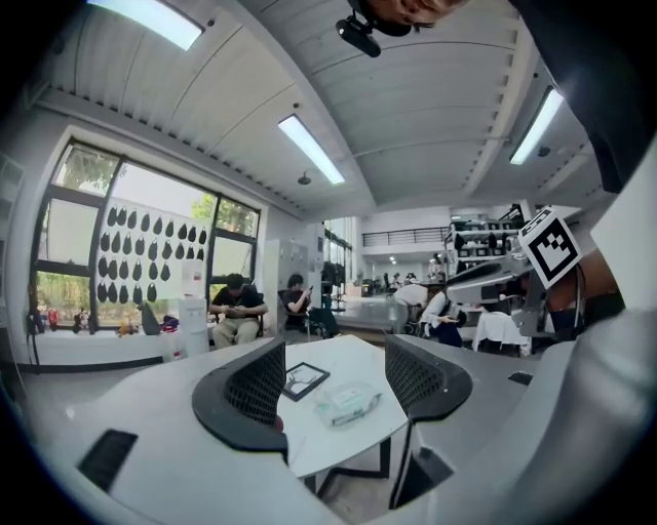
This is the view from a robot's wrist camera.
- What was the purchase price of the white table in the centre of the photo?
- The photo does not show what the table cost, so its price cannot be determined.
- Work out how far the pack located at (351, 401) is from the point at (282, 224). Reply in plain English.
- The distance is about 3.52 m.
- Report the depth value at the point at (270, 221). Reply in plain English.
- I'd estimate 3.08 m.
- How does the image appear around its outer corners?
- The corners are dark, as is typical of a fisheye lens with a circular field of view.
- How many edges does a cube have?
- A cube has twelve edges.
- What's the distance from my viewpoint to the pack located at (351, 401)? Reply in plain English.
- Estimated at 0.37 m.
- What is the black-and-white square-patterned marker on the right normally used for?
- Visual tracking and position estimation by cameras.
- Can you tell how far the point at (266, 289) is from the camera? Reply in plain English.
- Close to 2.73 m.
